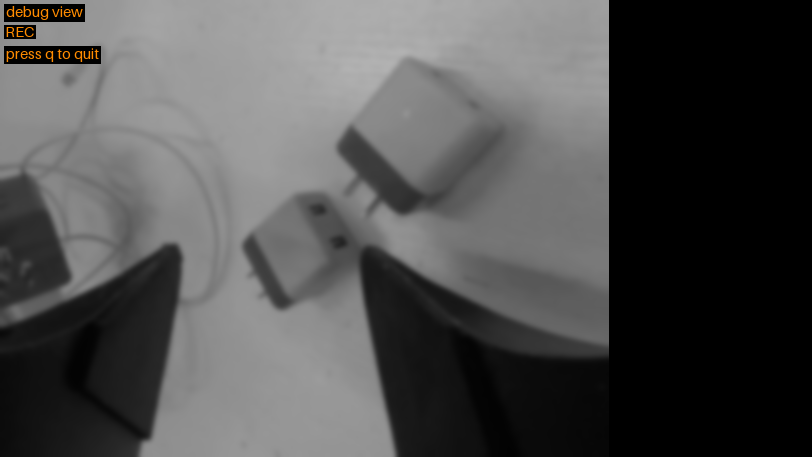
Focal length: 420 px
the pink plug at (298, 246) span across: 4.9 centimetres
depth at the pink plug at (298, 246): 19.0 centimetres
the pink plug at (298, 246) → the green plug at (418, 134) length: 7.3 centimetres
